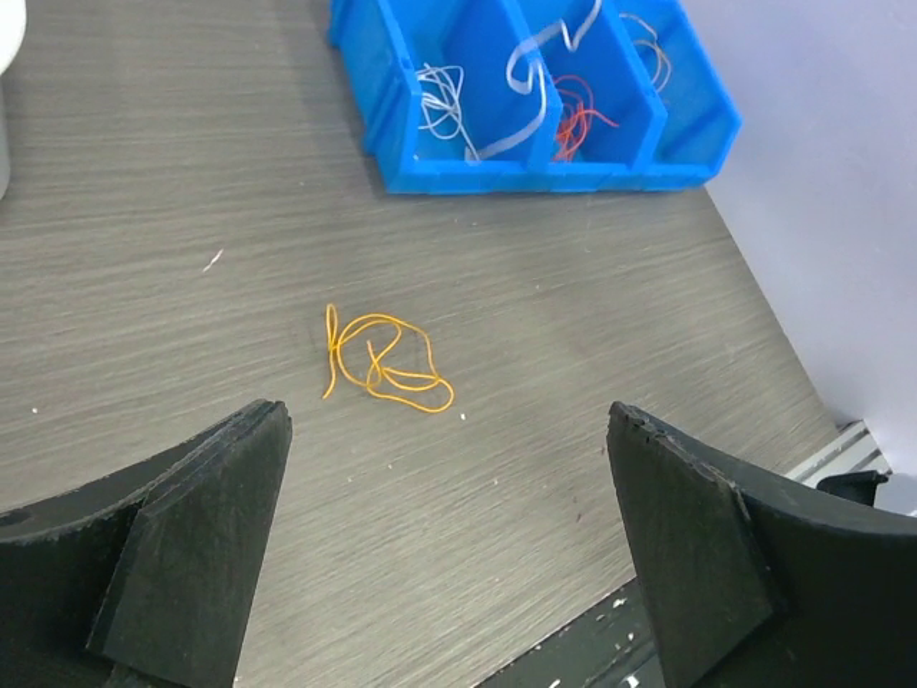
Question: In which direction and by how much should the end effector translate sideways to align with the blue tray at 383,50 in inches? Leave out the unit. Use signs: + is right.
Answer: -2.3

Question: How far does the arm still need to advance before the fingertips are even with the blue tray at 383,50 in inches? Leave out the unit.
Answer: 16.8

